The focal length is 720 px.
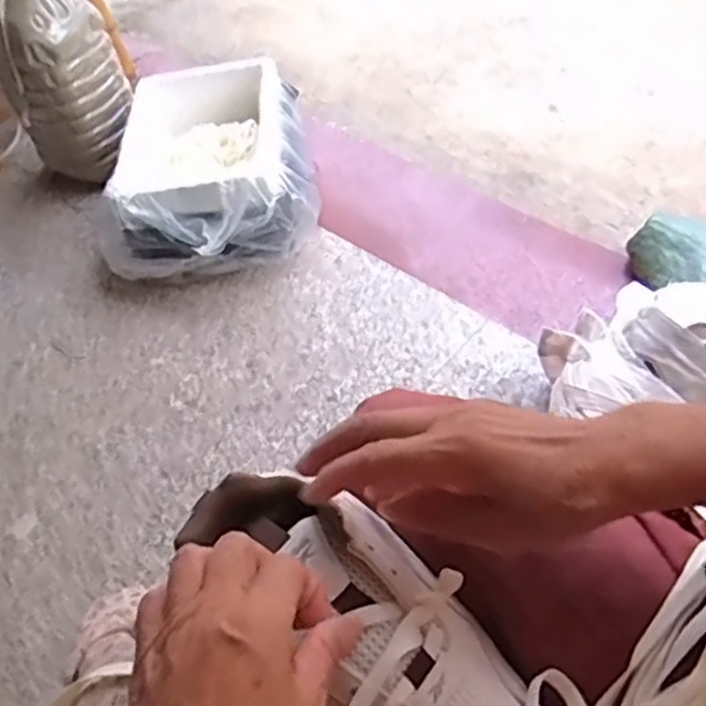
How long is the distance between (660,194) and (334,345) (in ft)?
2.117

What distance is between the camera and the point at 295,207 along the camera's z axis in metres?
1.088

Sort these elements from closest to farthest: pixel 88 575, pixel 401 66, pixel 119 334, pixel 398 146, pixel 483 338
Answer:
pixel 88 575 → pixel 483 338 → pixel 119 334 → pixel 398 146 → pixel 401 66

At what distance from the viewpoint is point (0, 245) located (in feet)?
4.364

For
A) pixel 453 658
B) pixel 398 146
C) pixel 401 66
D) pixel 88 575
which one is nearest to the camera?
pixel 453 658

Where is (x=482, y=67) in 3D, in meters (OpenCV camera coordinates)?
(0.287, -0.633, 1.558)

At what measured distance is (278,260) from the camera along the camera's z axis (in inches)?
46.60

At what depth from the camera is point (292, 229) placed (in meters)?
1.107

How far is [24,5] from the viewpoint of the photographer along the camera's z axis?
117.3 cm

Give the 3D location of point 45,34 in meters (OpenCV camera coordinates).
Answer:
(-0.513, -0.532, 1.195)

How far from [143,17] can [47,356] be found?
110.9 cm

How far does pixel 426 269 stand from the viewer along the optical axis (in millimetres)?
1164

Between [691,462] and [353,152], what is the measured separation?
3.708ft

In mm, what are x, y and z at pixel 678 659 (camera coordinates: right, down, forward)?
(152, 143, 338)

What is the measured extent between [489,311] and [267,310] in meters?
0.342

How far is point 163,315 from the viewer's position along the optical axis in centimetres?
114.6

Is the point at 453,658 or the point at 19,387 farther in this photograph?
the point at 19,387

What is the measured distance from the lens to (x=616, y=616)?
0.364m

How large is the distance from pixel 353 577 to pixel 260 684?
3.90 inches

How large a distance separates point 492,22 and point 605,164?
649mm

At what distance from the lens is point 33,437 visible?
103.4 centimetres

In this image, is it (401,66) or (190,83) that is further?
(401,66)

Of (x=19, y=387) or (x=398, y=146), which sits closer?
(x=19, y=387)
